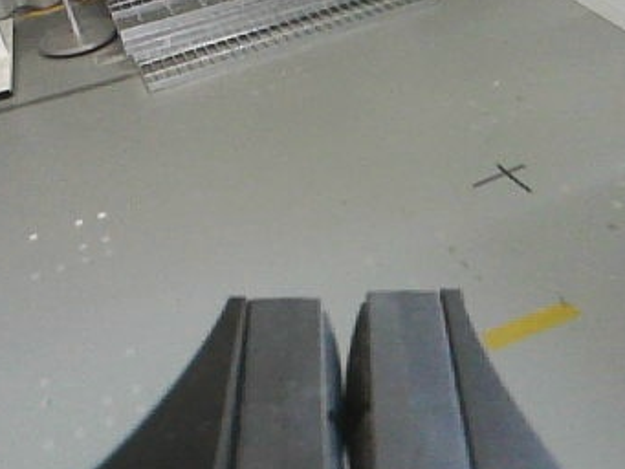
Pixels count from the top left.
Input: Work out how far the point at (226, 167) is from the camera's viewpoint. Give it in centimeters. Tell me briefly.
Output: The depth of the point at (226, 167) is 224.6 cm.
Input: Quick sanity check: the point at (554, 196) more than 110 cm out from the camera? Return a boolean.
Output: true
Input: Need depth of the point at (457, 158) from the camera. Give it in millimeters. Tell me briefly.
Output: Looking through the camera, the point at (457, 158) is about 2086 mm away.
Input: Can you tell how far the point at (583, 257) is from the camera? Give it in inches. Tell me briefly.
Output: Seen from the camera, the point at (583, 257) lies at a depth of 68.1 in.
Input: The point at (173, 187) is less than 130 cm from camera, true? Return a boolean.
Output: false
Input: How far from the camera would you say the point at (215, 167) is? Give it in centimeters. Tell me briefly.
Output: Looking through the camera, the point at (215, 167) is about 225.6 cm away.
